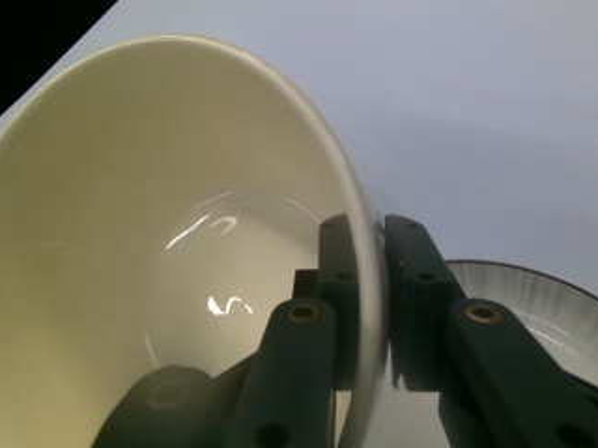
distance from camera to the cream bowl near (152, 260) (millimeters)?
The depth is 186 millimeters.
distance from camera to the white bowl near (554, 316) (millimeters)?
The depth is 165 millimeters.
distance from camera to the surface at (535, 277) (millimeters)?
The depth is 167 millimeters.
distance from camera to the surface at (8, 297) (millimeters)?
The depth is 174 millimeters.
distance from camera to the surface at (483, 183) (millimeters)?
The depth is 229 millimeters.
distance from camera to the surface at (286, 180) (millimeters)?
The depth is 158 millimeters.
